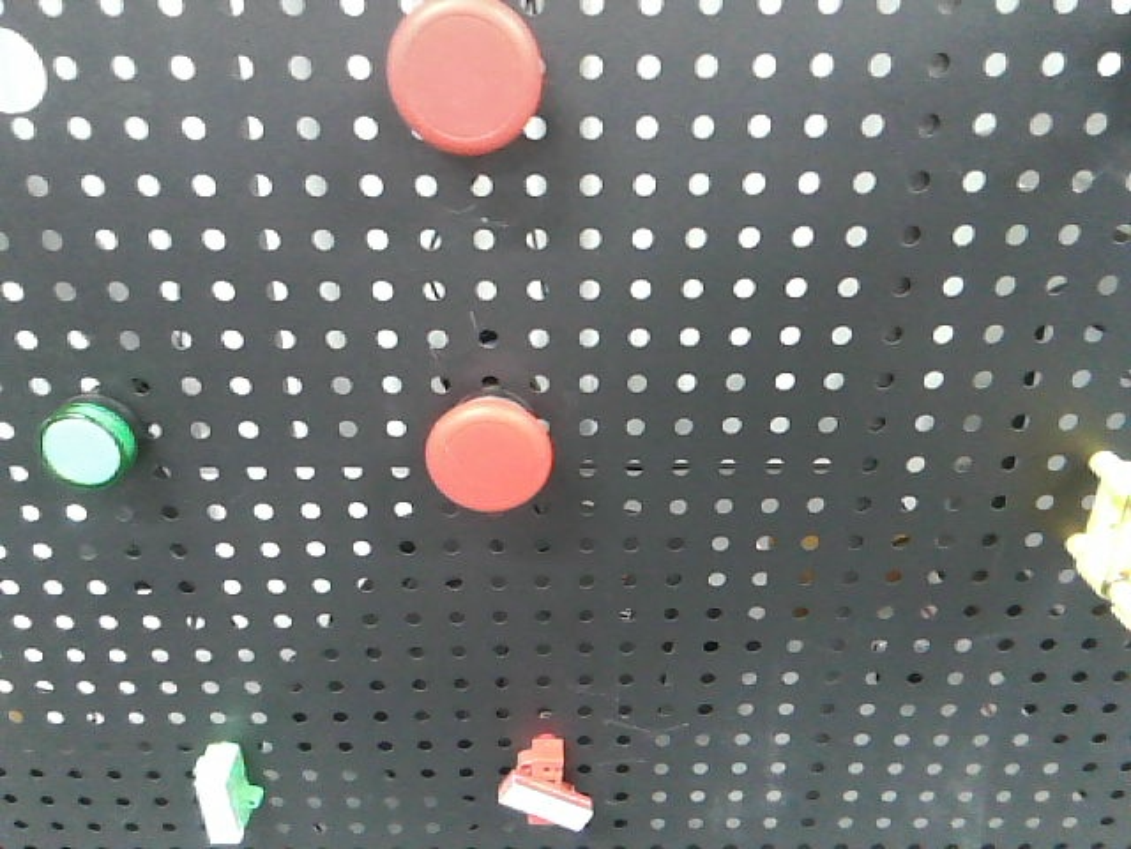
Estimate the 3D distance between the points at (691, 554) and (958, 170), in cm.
14.9
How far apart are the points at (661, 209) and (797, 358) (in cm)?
6.5
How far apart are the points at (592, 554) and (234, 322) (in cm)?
14.2
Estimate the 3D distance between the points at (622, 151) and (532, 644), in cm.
18.0
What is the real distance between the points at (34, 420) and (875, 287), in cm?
27.1
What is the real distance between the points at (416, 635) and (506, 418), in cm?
10.9
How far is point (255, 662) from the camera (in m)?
0.329
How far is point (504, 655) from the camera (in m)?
0.328
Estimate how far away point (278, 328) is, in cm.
26.9
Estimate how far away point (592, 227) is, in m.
0.257
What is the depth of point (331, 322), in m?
0.268
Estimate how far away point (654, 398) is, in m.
0.281
